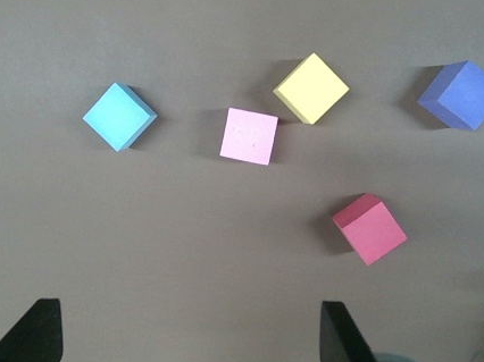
### If the image were displayed upside down on a monitor, which of the yellow block at pixel (311, 87) or the red-pink block at pixel (367, 224) would a viewer see further down the screen? Answer in JSON.
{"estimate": "the yellow block"}

### Cropping slivers off the image's lower edge, which object is lost sooner, the pink block at pixel (249, 137) or the red-pink block at pixel (367, 224)? Answer in JSON.
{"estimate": "the red-pink block"}

### If the red-pink block at pixel (367, 224) were dragged vertically to the bottom of the photo, would the bottom-left quarter contain it? Answer in JSON.
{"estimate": "no"}

### Suppose someone pokes the red-pink block at pixel (367, 224) so it slides left in the picture; does it go away from the centre or toward the centre of the frame? Answer in JSON.
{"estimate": "toward the centre"}

